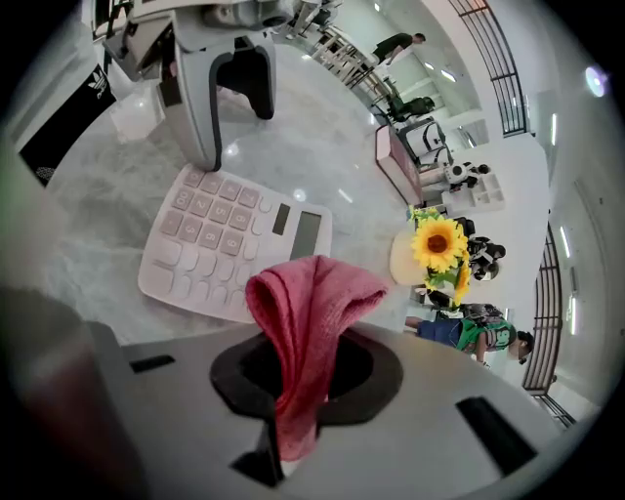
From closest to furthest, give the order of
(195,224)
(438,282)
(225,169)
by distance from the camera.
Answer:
(195,224)
(225,169)
(438,282)

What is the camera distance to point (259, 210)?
12.5 centimetres

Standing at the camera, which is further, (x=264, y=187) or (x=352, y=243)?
(x=352, y=243)

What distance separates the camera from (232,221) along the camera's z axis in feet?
0.369

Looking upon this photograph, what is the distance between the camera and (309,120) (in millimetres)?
205

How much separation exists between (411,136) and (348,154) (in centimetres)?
391.1

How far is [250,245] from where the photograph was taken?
0.117 meters

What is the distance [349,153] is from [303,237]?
0.735 ft

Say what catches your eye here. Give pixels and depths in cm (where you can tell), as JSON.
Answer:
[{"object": "calculator", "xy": [219, 239], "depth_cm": 10.5}, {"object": "pink cloth", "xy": [309, 322]}]

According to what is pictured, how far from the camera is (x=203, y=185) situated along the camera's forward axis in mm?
103

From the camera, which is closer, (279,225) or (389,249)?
(279,225)

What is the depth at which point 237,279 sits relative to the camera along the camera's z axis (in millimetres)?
108

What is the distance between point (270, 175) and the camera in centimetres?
15.9

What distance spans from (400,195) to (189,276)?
50.2cm

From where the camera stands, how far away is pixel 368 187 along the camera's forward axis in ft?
0.922

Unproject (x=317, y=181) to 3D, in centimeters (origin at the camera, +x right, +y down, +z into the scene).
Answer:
(0.8, -8.9, 20.0)

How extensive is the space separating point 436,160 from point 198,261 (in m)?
4.598

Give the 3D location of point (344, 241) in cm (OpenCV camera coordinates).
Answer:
(4.8, -0.3, 21.9)
